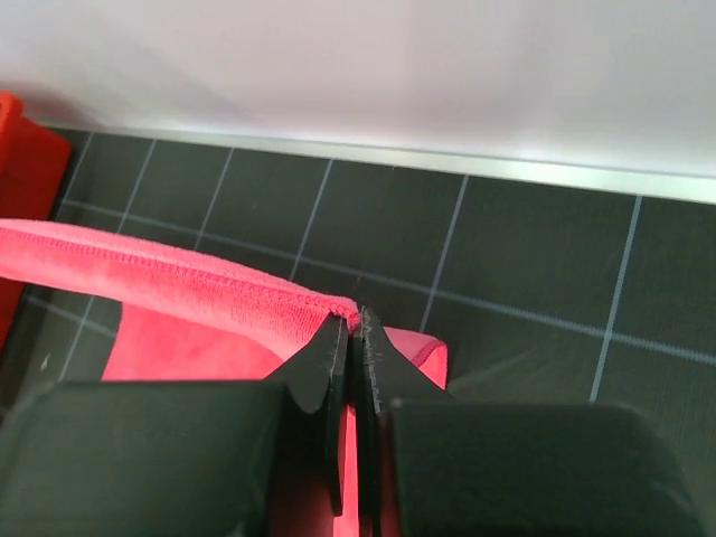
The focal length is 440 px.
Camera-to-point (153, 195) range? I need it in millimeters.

418

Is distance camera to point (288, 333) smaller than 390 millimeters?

Yes.

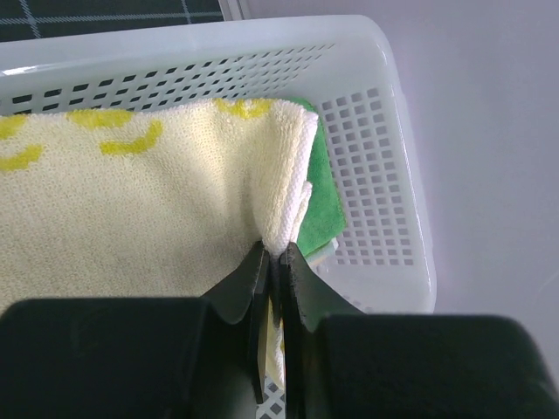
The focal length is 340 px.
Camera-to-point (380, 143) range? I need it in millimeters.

290

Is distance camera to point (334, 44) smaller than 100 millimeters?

No.

